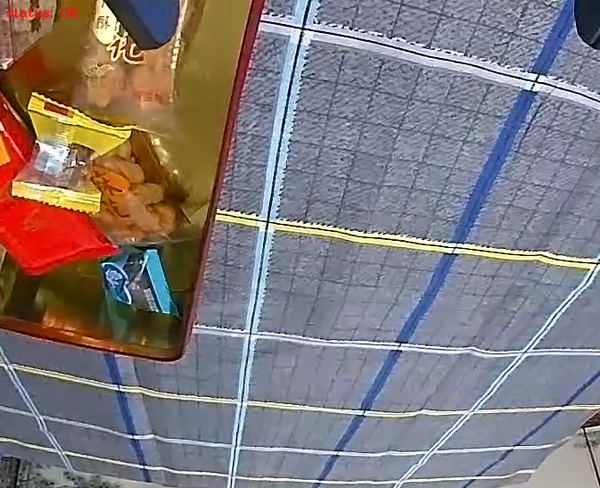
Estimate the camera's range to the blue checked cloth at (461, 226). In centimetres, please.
28.8 cm
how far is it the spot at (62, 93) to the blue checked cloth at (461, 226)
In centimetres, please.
20.9 cm
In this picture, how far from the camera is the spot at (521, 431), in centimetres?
53.1 cm
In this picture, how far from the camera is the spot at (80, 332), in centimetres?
29.3 cm
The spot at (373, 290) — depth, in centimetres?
32.8 cm
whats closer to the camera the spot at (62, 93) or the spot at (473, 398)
the spot at (62, 93)
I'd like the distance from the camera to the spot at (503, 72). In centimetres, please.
21.6 cm
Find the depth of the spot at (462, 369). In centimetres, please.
41.1 cm
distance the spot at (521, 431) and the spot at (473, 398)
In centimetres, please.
12.9 cm
